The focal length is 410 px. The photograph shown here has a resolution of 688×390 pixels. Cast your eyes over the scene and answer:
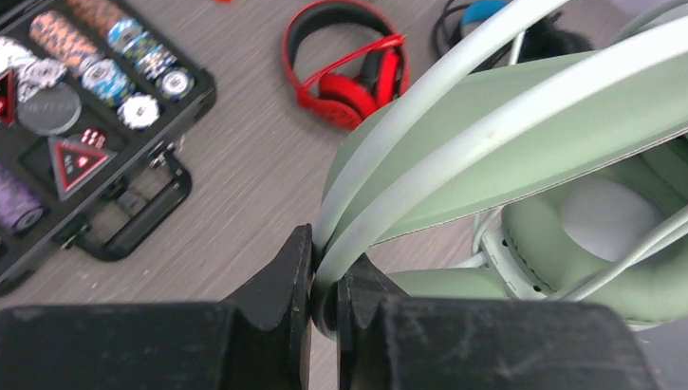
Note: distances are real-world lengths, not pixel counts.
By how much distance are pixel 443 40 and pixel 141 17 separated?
0.413m

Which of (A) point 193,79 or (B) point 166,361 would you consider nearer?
(B) point 166,361

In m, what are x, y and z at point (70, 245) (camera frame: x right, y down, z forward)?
(-0.284, 0.052, 0.413)

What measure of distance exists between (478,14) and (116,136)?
512 millimetres

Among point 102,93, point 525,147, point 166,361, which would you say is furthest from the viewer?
point 102,93

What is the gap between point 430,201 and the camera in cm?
10.5

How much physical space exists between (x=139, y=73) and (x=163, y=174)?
0.117 metres

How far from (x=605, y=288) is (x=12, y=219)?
48.5 centimetres

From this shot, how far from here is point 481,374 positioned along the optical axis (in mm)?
32

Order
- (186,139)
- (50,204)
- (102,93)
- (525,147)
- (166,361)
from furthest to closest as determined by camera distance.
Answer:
(186,139)
(102,93)
(50,204)
(525,147)
(166,361)

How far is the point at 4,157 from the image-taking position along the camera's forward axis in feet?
1.330

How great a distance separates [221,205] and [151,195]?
8.0 centimetres

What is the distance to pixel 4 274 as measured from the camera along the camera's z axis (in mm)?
385

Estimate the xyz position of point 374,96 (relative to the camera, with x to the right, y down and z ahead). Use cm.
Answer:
(3.6, -11.8, 48.8)

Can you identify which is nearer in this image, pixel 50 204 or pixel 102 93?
pixel 50 204

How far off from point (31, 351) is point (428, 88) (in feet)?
0.272

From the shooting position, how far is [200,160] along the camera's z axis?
49.9 centimetres

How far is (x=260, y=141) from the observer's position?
520 millimetres

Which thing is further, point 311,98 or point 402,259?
point 402,259

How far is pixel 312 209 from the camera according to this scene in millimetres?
516

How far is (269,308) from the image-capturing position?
0.239 feet

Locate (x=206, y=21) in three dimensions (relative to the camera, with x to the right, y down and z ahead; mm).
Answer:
(-186, -234, 538)

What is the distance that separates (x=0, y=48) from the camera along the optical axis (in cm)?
42.2
